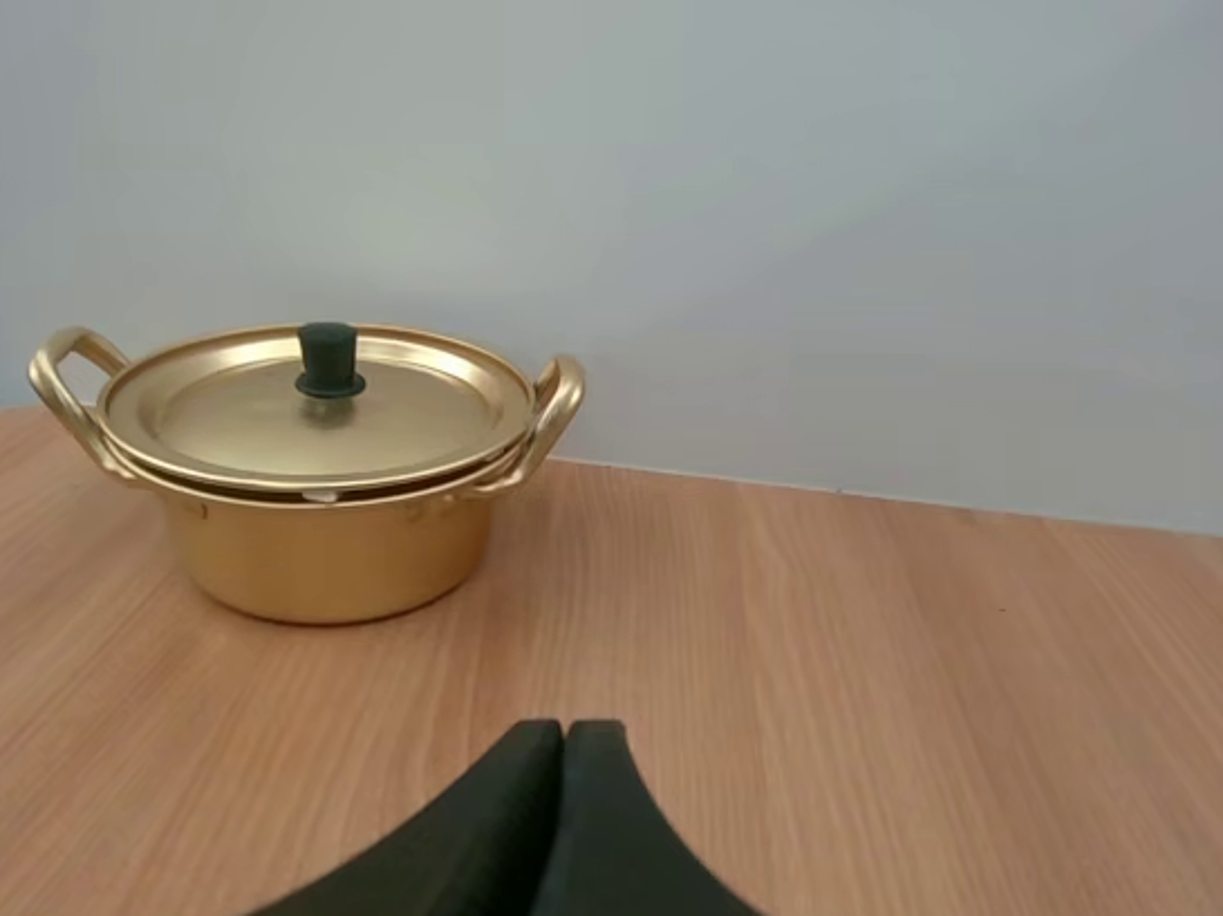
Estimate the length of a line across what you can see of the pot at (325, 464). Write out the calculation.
Actual size ≈ 12.1 cm
Edges: (306, 325), (306, 621)
Apparent size = 621 - 325 = 296 px
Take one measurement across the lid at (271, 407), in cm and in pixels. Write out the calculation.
Actual size ≈ 16.8 cm
Edges: (101, 411), (531, 402)
Apparent size = √((531 - 101)² + (411 - 402)²) = 430 px
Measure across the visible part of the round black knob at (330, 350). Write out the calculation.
Actual size ≈ 3.1 cm
Edges: (330, 323), (330, 397)
Apparent size = 397 - 323 = 74 px
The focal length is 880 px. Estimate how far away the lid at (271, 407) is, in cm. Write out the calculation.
Distance from the camera = focal length · actual size / apparent size = 880 · 16.8 / 430 = 34.4 cm
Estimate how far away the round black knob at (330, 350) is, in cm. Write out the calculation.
Distance from the camera = focal length · actual size / apparent size = 880 · 3.1 / 74 = 36.9 cm
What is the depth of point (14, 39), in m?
0.397
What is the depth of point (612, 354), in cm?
47.0
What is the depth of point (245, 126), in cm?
41.5
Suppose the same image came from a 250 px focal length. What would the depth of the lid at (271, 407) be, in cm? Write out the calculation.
Distance from the camera = focal length · actual size / apparent size = 250 · 16.8 / 430 = 9.8 cm
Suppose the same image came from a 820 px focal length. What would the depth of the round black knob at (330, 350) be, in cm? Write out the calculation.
Distance from the camera = focal length · actual size / apparent size = 820 · 3.1 / 74 = 34.4 cm
